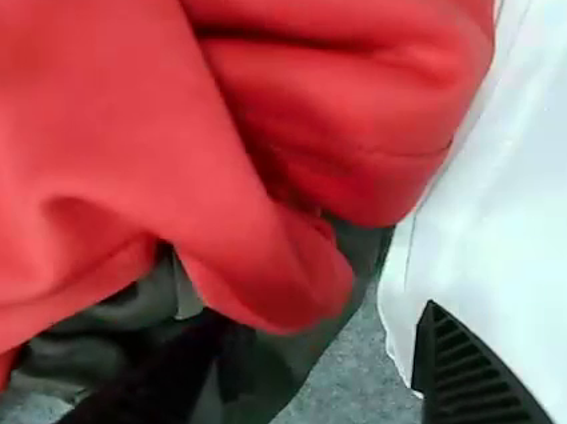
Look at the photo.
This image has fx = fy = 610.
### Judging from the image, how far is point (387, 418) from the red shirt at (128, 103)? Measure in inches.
6.1

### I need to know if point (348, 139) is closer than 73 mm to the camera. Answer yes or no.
no

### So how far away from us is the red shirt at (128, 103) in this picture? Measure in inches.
3.6

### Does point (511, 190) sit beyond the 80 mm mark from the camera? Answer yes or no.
yes

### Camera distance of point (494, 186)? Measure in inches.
6.6

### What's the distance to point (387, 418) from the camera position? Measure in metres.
0.206

